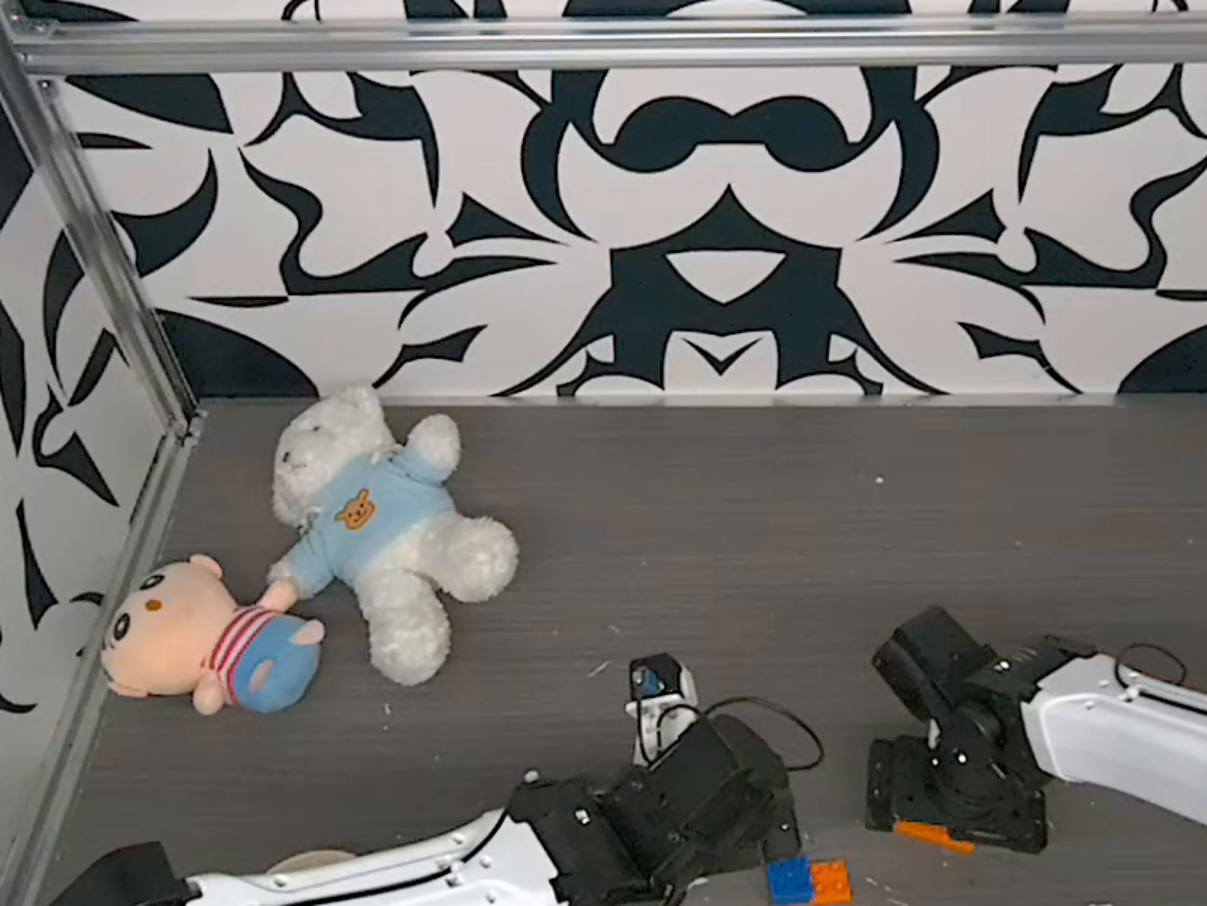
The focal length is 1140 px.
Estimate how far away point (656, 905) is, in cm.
61.5
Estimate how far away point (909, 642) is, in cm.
76.5
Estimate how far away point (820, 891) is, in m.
0.89
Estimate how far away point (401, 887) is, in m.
0.51
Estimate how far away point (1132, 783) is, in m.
0.61
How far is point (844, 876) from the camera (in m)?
0.90
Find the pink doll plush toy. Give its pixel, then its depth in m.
(264, 658), 0.937 m
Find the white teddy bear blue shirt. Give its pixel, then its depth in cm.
(401, 546), 101.6 cm
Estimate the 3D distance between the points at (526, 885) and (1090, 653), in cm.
35.3
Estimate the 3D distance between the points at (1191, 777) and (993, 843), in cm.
28.5
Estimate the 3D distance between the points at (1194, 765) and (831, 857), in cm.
39.1
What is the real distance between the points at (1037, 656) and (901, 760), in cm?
19.0
